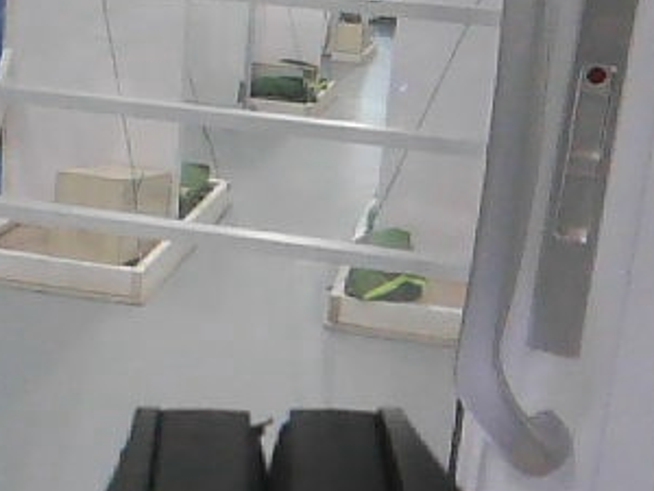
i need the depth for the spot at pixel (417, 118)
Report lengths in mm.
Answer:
584mm, roughly.
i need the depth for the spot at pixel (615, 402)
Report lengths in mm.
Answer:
557mm, roughly.
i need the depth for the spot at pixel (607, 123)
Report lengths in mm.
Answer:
532mm, roughly.
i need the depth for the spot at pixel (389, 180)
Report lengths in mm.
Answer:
588mm, roughly.
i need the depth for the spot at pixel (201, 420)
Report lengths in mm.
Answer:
113mm, roughly.
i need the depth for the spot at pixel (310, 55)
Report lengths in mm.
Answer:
571mm, roughly.
